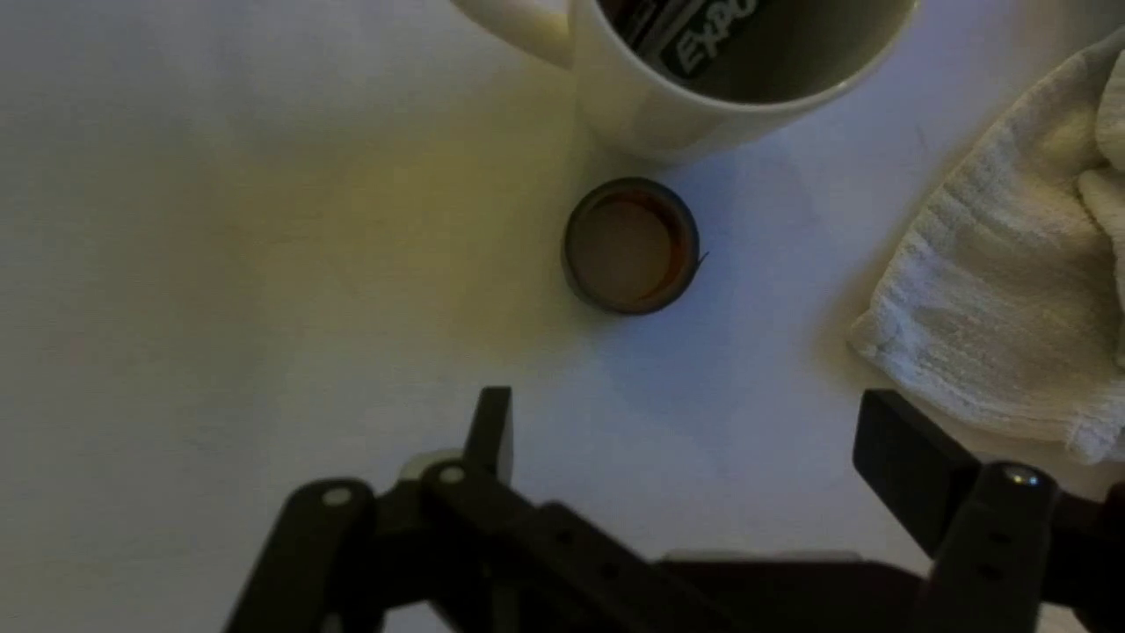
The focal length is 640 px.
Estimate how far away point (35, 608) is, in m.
0.241
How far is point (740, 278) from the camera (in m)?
0.248
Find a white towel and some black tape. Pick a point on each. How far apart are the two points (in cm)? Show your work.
White towel: at (1011, 291), depth ≈ 25.1 cm
Black tape: at (686, 243), depth ≈ 22.2 cm
Offset across the image ≈ 13.2 cm
Depth offset = 25.1 - 22.2 = 2.9 cm
Distance = √(offset across the image² + depth offset²) = √(13.2² + 2.9²) = 13.5 cm
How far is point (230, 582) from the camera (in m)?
0.243
